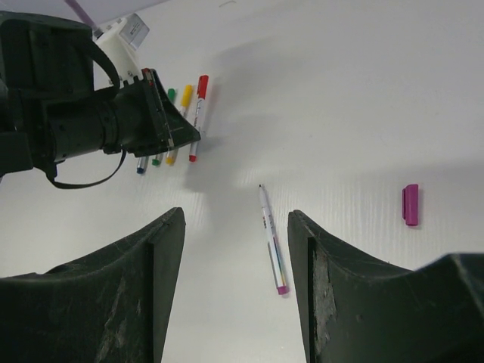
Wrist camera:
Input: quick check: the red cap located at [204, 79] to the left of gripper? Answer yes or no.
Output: Yes
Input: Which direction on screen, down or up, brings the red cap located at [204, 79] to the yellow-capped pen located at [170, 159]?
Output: Down
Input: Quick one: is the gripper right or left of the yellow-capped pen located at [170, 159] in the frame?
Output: Right
